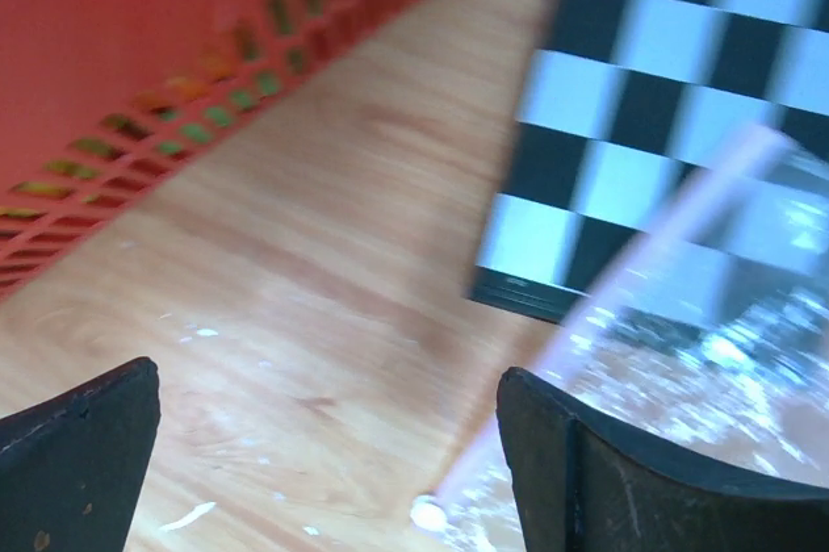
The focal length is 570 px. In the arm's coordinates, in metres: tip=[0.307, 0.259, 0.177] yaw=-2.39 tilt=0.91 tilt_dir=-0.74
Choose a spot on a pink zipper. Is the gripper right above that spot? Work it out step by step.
Pink zipper: pixel (619, 288)
Going straight down, the gripper lands at: (372, 345)
Gap right in the image ≈ 0.118 m
Gap up in the image ≈ 0.028 m
Image right, in the arm's axes = (cos(yaw), sin(yaw)) = (cos(-2.39), sin(-2.39)) = (-0.731, -0.683)
Image up, in the arm's axes = (-sin(yaw), cos(yaw)) = (0.683, -0.731)
Move = gap right · image right + gap up · image up = 0.118 · (-0.731, -0.683) + 0.028 · (0.683, -0.731) = (-0.067, -0.101) m
Target = tip + move = (0.307, 0.259) + (-0.067, -0.101) = (0.240, 0.158) m
Distance to move = √((-0.067)² + (-0.101)²) = 0.121 m
Lined up (within 0.02 m)? 0.121 ≥ 0.02, so no
